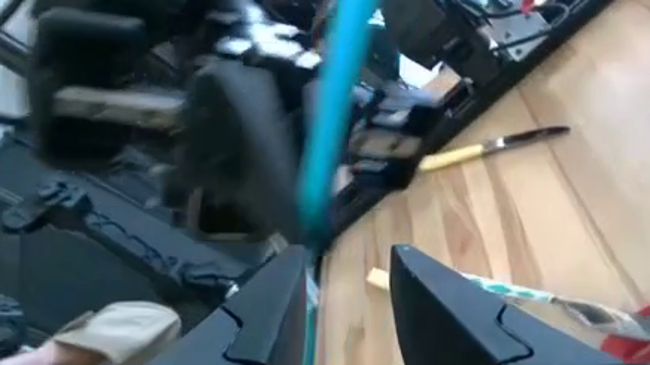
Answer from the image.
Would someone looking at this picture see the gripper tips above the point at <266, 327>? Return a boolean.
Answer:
True
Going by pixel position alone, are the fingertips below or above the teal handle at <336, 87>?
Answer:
Below
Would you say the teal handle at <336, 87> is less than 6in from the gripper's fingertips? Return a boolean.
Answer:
True
